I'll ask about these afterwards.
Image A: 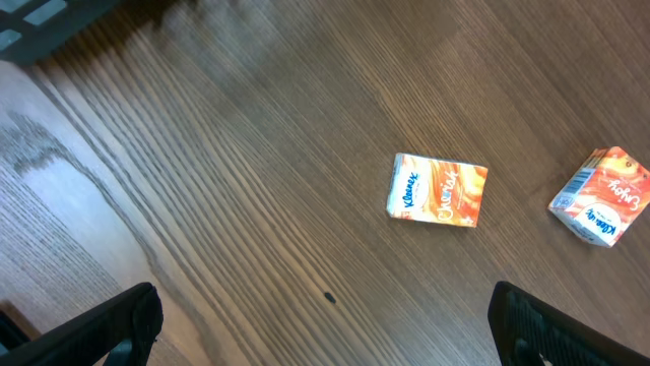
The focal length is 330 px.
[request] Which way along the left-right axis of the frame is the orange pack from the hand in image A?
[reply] Right.
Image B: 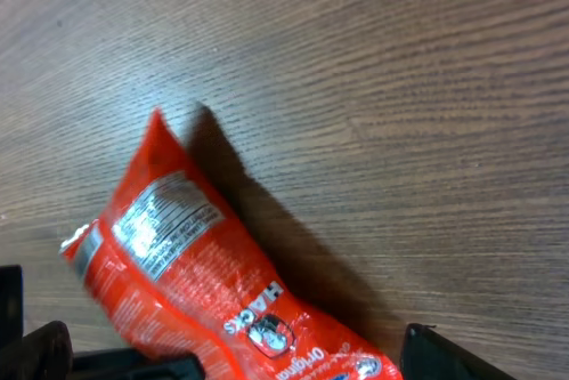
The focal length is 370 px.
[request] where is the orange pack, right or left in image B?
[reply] Left.
